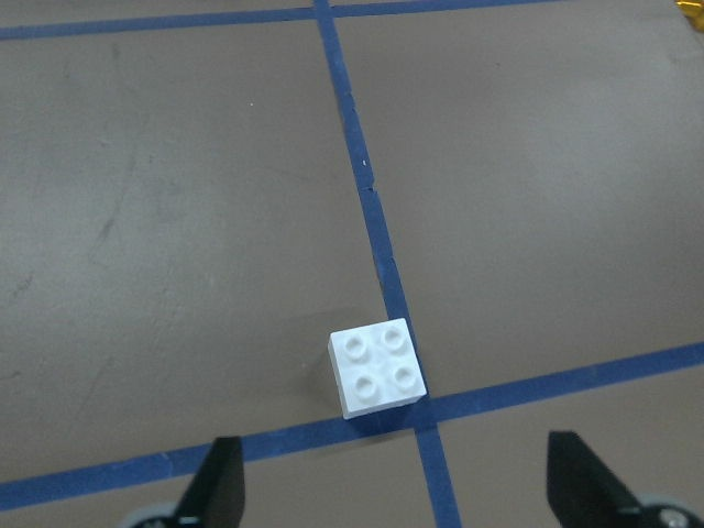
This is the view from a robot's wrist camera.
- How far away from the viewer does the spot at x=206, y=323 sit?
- 22.2 centimeters
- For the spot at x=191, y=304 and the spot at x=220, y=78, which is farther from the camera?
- the spot at x=220, y=78
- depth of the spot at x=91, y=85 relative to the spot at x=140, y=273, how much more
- 4.0 centimeters
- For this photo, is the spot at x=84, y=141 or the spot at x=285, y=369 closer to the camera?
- the spot at x=285, y=369
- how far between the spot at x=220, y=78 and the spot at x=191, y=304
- 13.0 centimeters
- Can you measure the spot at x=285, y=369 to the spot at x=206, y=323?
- 4.0 centimeters
